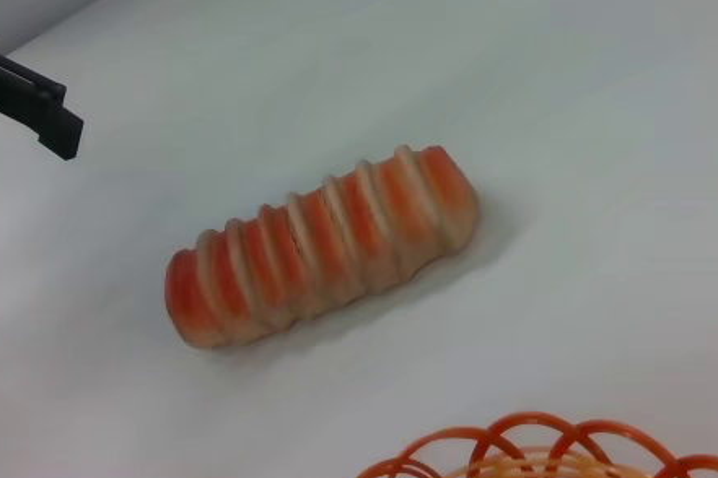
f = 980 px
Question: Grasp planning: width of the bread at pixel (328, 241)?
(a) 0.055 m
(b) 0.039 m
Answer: (a)

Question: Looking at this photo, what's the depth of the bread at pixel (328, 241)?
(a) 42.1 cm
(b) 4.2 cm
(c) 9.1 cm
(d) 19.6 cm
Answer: (a)

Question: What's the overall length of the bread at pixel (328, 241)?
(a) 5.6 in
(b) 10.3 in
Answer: (a)

